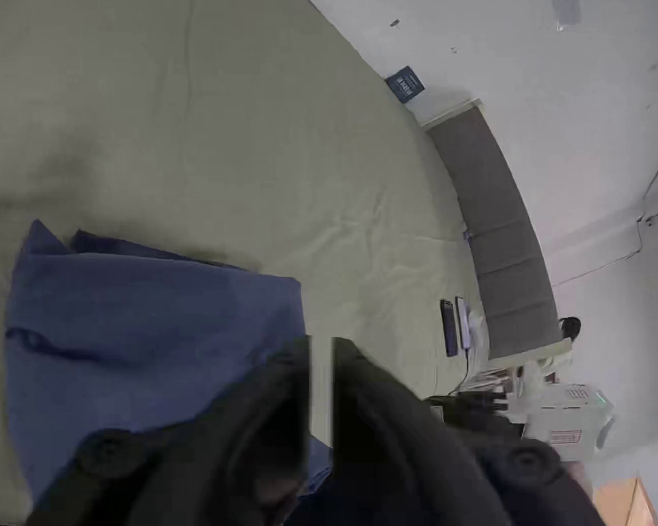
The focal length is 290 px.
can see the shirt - Yes.
